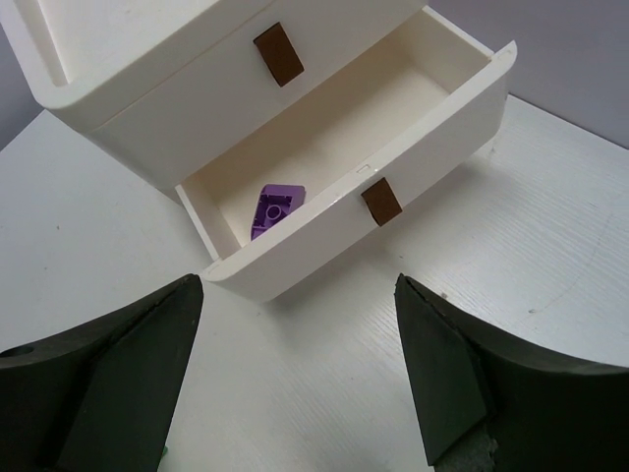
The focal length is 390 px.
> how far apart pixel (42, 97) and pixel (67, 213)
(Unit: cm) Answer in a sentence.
They're about 39.2 cm apart.
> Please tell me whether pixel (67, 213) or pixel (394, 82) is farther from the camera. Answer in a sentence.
Pixel (67, 213) sits farther back.
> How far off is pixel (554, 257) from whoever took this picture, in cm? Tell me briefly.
Around 34.1 cm.
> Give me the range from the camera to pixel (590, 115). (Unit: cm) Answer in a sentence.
Its depth is about 36.0 cm.
